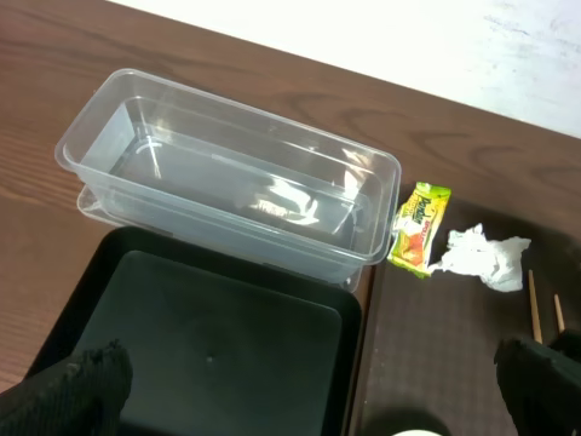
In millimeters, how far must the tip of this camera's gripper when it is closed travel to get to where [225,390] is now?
318

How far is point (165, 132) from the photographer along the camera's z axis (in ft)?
1.59

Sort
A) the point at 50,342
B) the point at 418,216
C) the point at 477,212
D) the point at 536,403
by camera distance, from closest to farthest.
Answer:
the point at 536,403 < the point at 50,342 < the point at 418,216 < the point at 477,212

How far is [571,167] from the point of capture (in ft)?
1.96

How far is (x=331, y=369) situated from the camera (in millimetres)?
401

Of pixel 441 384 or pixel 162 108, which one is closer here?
pixel 441 384

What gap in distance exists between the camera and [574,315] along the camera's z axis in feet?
1.55

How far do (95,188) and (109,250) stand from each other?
6.3 cm

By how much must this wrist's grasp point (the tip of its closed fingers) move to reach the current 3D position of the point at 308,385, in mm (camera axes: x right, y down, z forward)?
(14, 133, 295)

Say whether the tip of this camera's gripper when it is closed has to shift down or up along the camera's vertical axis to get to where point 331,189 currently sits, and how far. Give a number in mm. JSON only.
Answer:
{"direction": "up", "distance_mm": 69}

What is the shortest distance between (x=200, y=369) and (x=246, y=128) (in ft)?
0.85

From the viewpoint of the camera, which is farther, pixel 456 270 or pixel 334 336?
pixel 456 270

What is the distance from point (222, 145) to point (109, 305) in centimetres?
21.9

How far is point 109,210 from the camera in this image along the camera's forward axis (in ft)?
1.42

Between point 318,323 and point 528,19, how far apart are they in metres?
0.47

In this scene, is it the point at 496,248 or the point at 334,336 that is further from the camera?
the point at 496,248

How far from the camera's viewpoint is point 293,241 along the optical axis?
364 mm

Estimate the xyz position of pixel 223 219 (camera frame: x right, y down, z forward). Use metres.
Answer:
(-0.060, 0.002, 0.359)

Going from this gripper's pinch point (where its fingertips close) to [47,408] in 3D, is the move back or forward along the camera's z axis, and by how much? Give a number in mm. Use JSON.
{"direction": "back", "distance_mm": 26}

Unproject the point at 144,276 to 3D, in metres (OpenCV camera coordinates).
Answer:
(-0.152, 0.061, 0.419)

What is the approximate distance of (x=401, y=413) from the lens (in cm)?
39.1

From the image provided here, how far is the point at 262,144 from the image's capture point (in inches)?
18.36

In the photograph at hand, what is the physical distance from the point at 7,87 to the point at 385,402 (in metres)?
0.59

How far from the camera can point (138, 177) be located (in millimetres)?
473

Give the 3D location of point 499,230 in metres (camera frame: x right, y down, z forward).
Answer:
(0.282, 0.017, 0.514)

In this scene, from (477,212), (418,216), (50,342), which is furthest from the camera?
(477,212)

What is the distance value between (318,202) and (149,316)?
232mm
